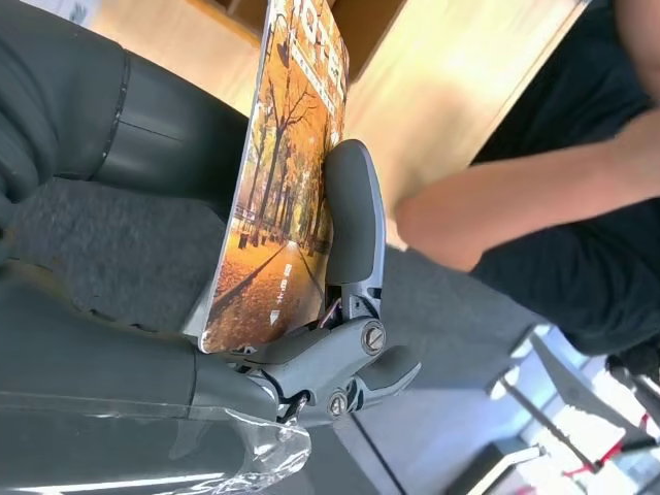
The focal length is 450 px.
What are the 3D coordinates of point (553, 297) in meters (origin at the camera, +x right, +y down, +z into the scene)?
(0.293, 0.066, 0.584)

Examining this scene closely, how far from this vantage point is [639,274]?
0.59 m

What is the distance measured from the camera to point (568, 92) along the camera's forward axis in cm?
72.9

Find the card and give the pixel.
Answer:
(285, 175)

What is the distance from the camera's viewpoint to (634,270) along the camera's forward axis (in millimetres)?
590

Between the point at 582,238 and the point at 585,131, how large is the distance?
221 mm

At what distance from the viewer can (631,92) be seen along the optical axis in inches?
28.32

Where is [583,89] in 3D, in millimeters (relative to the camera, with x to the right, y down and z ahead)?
(412, -258, 727)

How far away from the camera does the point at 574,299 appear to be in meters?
0.58

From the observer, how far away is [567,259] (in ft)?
1.88

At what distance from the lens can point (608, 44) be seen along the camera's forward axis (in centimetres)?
73.1

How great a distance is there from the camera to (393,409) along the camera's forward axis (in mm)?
3292

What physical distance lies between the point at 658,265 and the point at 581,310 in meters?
0.12
